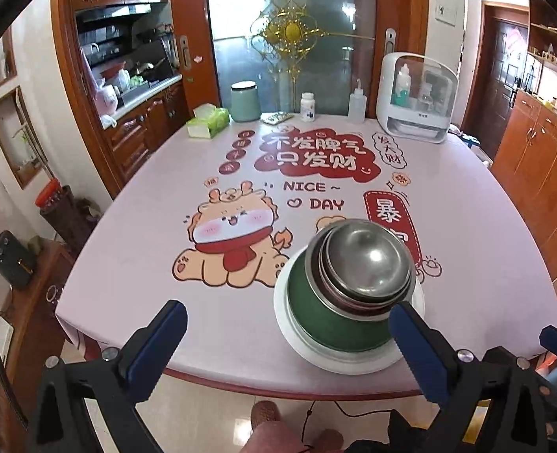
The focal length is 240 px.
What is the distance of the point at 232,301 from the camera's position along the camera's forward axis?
35.3 cm

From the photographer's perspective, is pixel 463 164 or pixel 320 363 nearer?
pixel 320 363

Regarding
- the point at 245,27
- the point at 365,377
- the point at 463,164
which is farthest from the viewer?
the point at 245,27

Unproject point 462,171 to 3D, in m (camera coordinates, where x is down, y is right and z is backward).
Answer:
(-0.180, 0.575, -0.583)

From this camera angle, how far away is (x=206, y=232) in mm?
455

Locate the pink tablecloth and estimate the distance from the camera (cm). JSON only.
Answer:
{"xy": [149, 243], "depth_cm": 44.3}

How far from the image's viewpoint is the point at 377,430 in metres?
0.666

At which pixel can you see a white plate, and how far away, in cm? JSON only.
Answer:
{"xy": [299, 334], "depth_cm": 28.9}

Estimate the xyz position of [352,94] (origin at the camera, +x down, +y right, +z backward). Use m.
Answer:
(-0.466, 0.257, -0.730)

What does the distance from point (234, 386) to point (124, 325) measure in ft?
0.685

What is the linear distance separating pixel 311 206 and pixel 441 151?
1.843 feet

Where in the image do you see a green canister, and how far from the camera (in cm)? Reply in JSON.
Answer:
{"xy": [245, 101], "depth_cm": 76.8}

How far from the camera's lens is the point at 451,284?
0.340m

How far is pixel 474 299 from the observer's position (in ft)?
1.025

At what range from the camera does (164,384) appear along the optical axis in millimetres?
864

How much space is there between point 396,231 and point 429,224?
89 millimetres

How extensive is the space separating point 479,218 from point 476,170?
0.271 meters

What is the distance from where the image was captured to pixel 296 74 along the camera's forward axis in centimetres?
78.6

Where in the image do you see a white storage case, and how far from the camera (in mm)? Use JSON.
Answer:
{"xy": [419, 97], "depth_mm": 623}

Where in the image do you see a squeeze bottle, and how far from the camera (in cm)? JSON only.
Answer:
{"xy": [356, 101], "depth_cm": 73.1}

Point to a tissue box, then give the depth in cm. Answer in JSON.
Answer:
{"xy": [208, 121], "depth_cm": 72.2}

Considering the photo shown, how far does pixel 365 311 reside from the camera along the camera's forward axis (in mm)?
251

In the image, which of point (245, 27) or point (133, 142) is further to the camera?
point (133, 142)
